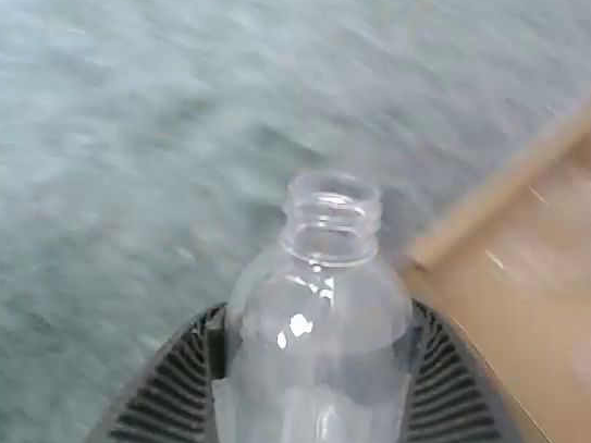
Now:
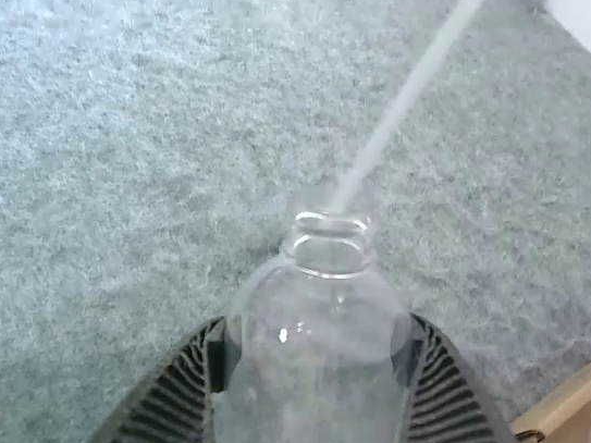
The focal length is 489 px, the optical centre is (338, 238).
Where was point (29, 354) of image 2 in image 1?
out of view
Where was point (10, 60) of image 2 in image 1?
out of view
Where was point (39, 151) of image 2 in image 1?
out of view
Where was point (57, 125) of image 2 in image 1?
out of view
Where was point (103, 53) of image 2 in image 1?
out of view
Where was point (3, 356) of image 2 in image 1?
out of view
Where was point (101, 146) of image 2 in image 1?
out of view
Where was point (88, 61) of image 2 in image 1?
out of view
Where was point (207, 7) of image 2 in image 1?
out of view
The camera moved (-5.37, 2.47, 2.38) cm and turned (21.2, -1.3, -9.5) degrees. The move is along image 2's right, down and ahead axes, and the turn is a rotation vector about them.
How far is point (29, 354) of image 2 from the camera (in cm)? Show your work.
Same point in image 1: out of view, so can't triangulate
Estimated depth ≈ 19.1 cm
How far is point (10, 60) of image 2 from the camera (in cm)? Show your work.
Same point in image 1: out of view, so can't triangulate
Estimated depth ≈ 25.6 cm
